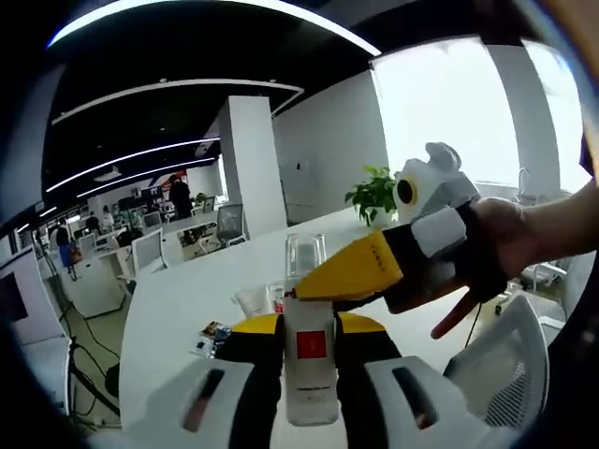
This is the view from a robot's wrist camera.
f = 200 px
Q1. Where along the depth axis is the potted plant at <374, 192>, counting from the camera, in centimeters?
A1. 99.5 cm

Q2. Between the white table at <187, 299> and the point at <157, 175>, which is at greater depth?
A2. the point at <157, 175>

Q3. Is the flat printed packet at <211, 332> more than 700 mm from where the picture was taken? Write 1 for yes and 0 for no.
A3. 0

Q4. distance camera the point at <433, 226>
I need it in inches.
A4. 3.5 in

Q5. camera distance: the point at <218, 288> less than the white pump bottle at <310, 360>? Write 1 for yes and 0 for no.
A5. 0

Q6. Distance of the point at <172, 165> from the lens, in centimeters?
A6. 479.6 cm

